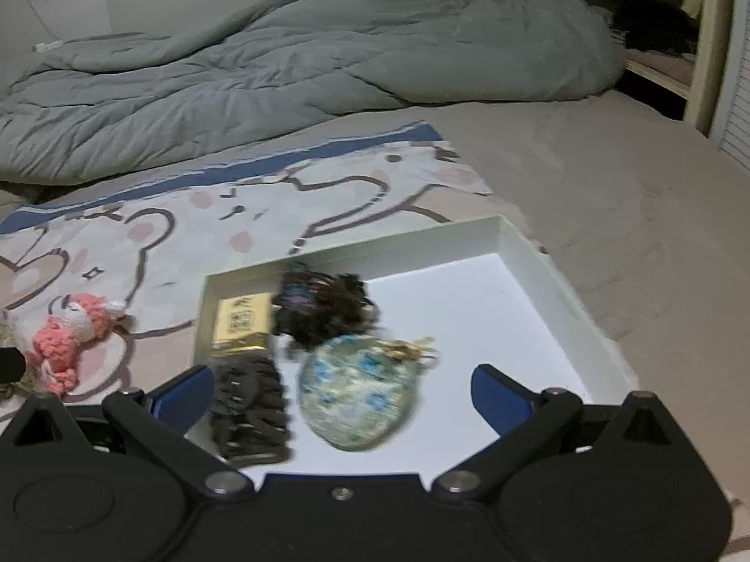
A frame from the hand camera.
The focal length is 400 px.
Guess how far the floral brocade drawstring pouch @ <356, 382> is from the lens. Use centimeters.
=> roughly 28.7 centimeters
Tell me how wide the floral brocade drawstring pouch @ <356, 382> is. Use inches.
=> roughly 3.5 inches
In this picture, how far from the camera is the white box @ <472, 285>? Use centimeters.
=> roughly 38.9 centimeters
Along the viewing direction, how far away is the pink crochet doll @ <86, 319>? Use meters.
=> roughly 0.358 meters
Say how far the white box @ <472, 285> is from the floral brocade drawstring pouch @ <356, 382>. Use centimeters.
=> roughly 17.1 centimeters
